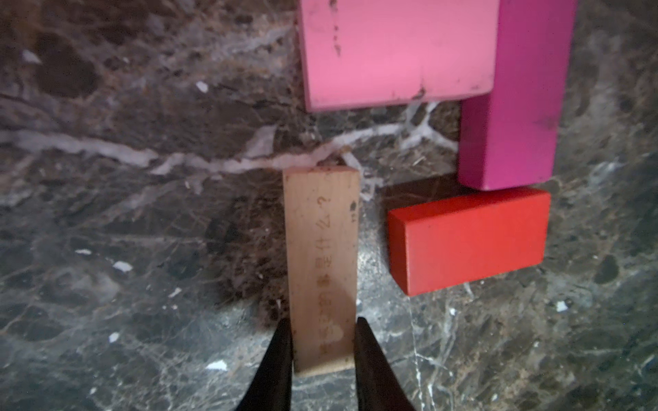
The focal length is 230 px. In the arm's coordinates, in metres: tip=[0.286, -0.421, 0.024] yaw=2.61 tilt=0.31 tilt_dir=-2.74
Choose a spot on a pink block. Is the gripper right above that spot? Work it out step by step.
Pink block: pixel (387, 52)
Going straight down, the gripper lands at: (323, 329)
Gap right in the picture ≈ 0.018 m
Gap up in the picture ≈ 0.094 m
Picture right, in the arm's axes = (cos(yaw), sin(yaw)) = (cos(2.61), sin(2.61)) = (-0.862, 0.507)
Picture up, in the arm's axes = (-sin(yaw), cos(yaw)) = (-0.507, -0.862)
Move = gap right × picture right + gap up × picture up = 0.018 × (-0.862, 0.507) + 0.094 × (-0.507, -0.862) = (-0.063, -0.072) m
New position = tip + move = (0.286, -0.421) + (-0.063, -0.072) = (0.223, -0.493) m
Distance to move = √((-0.063)² + (-0.072)²) = 0.096 m
Lined up (within 0.02 m)? 0.096 ≥ 0.02, so no
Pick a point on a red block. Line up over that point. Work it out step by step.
Red block: pixel (458, 240)
Going straight down, the gripper lands at: (323, 329)
Gap right in the picture ≈ 0.050 m
Gap up in the picture ≈ 0.036 m
Picture right, in the arm's axes = (cos(yaw), sin(yaw)) = (cos(2.61), sin(2.61)) = (-0.862, 0.507)
Picture up, in the arm's axes = (-sin(yaw), cos(yaw)) = (-0.507, -0.862)
Move = gap right × picture right + gap up × picture up = 0.050 × (-0.862, 0.507) + 0.036 × (-0.507, -0.862) = (-0.061, -0.006) m
New position = tip + move = (0.286, -0.421) + (-0.061, -0.006) = (0.225, -0.427) m
Distance to move = √((-0.061)² + (-0.006)²) = 0.061 m
Lined up to begin with (within 0.02 m)? 0.061 ≥ 0.02, so no
